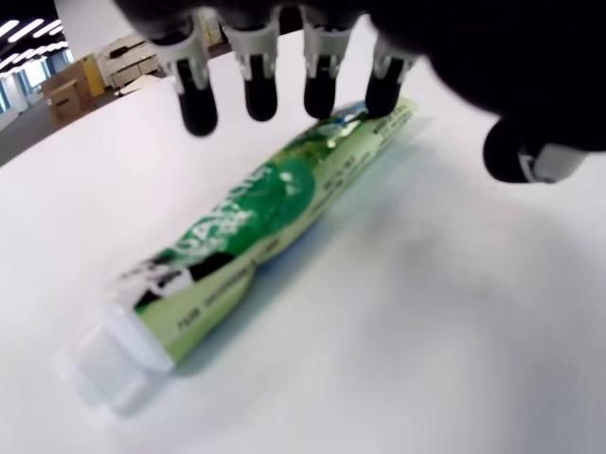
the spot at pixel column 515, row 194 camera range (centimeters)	12
